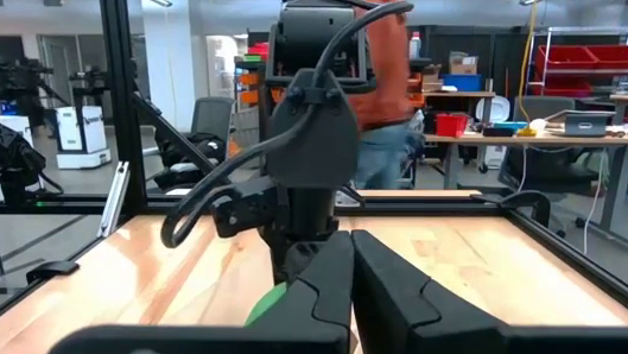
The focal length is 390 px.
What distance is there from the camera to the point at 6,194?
0.743m

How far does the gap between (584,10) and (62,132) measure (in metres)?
5.925

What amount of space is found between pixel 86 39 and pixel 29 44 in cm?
66.1

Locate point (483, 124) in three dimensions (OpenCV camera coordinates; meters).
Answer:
(1.082, -0.336, 2.446)

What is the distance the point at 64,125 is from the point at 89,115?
25.6 centimetres

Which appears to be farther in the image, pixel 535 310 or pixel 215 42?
pixel 215 42

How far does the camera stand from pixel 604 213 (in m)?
2.730

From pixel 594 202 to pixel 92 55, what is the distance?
542.8 centimetres

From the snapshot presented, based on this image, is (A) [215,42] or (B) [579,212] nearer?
(B) [579,212]

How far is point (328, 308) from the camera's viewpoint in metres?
0.062

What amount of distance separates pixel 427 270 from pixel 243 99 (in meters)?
2.435

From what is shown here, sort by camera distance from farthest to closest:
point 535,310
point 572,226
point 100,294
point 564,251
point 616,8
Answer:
1. point 616,8
2. point 572,226
3. point 564,251
4. point 100,294
5. point 535,310

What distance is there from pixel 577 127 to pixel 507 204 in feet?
6.506

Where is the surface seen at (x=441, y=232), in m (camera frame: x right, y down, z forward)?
(0.219, 0.096, 0.663)

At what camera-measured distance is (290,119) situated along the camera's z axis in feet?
0.812

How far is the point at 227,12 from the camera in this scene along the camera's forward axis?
4815 mm

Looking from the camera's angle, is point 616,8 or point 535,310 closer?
point 535,310

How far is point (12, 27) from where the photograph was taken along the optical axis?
4528mm

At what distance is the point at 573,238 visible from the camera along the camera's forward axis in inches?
104.12

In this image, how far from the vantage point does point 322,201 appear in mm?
316

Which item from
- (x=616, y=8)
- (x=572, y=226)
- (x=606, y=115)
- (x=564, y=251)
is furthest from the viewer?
(x=616, y=8)

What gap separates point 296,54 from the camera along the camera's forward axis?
11.97 inches

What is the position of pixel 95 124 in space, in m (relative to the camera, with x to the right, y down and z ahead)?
(-2.211, -0.533, 3.844)
